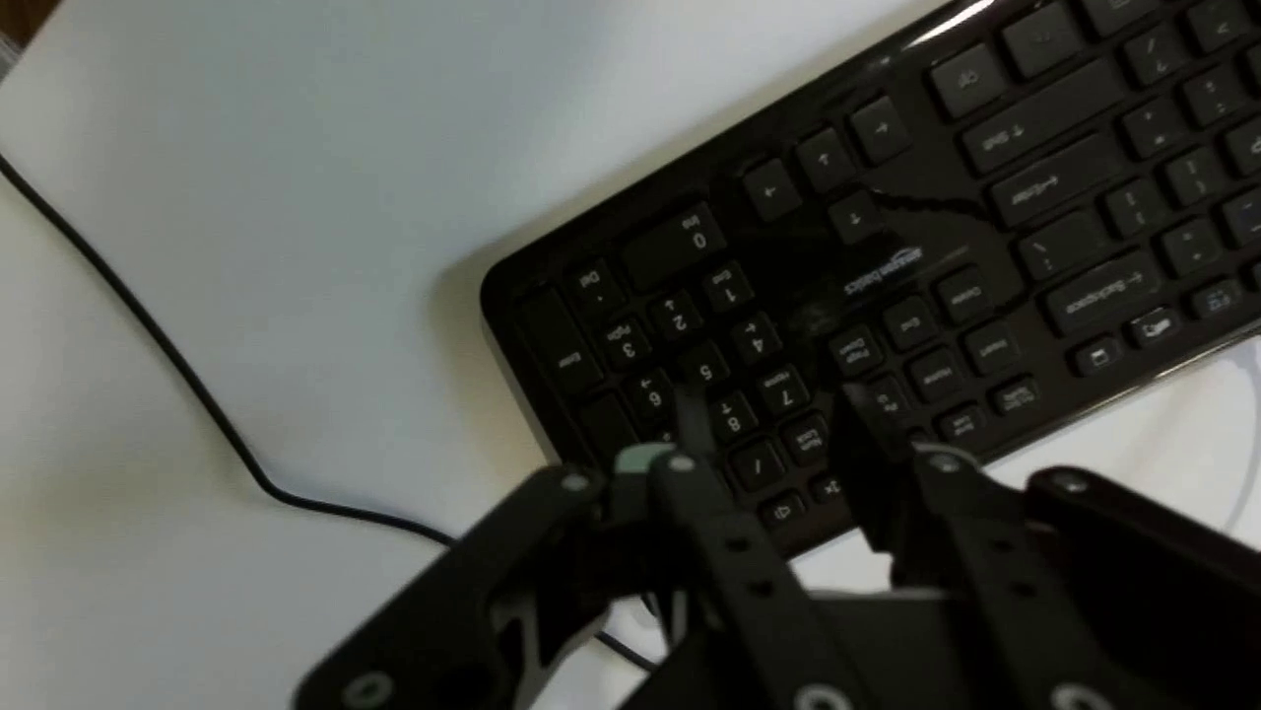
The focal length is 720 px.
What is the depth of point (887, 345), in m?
0.235
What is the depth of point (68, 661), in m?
0.297
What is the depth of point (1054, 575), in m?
0.092
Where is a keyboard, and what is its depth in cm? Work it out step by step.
Position in the image: (961, 235)
Endpoints: (830, 71), (1014, 448)
Size in pixels = √((1014 - 830)² + (448 - 71)²) = 420 px
Actual size ≈ 13.5 cm
Depth = focal length × actual size / size in pixels = 720 × 13.5 / 420 = 23.1 cm
